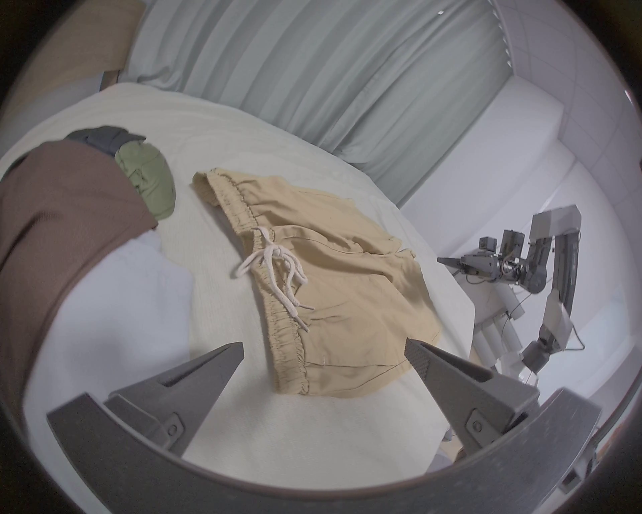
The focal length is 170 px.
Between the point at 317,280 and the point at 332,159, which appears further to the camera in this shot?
the point at 332,159

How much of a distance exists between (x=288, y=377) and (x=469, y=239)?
2.53 metres

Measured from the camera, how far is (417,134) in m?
1.30

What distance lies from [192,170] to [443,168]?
2.44 meters

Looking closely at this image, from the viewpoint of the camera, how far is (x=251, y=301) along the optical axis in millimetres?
166

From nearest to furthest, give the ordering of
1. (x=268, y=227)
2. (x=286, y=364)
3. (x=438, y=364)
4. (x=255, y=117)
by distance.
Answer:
(x=438, y=364)
(x=286, y=364)
(x=268, y=227)
(x=255, y=117)

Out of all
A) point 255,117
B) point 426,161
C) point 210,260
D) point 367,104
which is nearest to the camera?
point 210,260

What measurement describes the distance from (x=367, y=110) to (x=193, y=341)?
62.21 inches

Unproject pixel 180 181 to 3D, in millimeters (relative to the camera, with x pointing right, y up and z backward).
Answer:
(-207, 113, -200)

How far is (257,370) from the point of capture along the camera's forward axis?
4.96 inches

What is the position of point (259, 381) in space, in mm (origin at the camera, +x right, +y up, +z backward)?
(-51, -102, -121)

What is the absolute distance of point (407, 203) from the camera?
6.842 ft

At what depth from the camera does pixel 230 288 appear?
0.529ft

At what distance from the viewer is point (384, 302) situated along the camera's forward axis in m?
0.28

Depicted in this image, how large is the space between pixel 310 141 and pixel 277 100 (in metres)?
0.39

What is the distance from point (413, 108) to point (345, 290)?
1.70 meters

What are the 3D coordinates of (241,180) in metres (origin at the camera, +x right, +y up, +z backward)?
(-0.105, 0.102, -0.207)

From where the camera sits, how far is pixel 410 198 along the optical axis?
6.709 ft

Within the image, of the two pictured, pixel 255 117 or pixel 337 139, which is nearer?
pixel 255 117

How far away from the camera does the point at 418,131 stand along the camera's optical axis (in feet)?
4.18

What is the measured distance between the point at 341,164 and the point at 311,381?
124.6 cm

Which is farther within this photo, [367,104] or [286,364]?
[367,104]

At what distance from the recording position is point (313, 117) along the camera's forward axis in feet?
3.26
